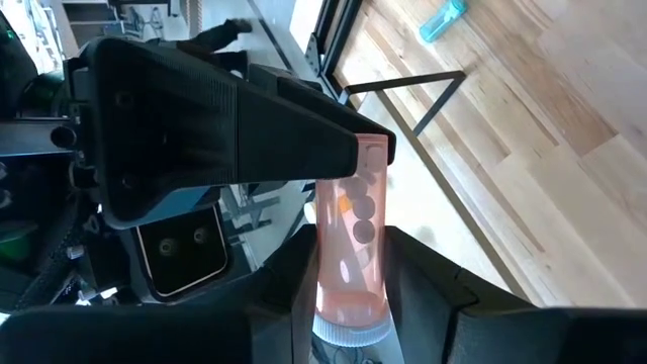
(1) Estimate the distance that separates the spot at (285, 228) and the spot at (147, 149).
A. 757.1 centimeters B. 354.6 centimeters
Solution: B
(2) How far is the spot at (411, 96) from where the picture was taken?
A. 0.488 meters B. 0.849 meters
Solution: A
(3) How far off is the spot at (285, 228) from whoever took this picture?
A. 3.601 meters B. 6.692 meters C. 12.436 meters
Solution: A
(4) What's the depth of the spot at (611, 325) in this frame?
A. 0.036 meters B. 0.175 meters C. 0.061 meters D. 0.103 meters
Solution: A
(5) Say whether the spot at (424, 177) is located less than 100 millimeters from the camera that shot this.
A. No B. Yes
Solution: A
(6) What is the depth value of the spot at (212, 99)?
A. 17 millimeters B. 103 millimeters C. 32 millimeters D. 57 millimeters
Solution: B
